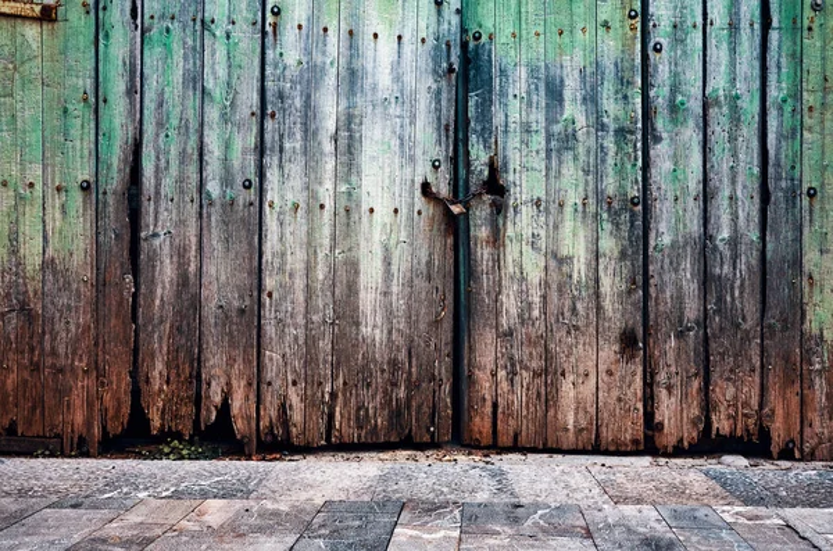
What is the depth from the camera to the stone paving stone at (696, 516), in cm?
242.8
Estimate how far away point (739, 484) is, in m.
2.777
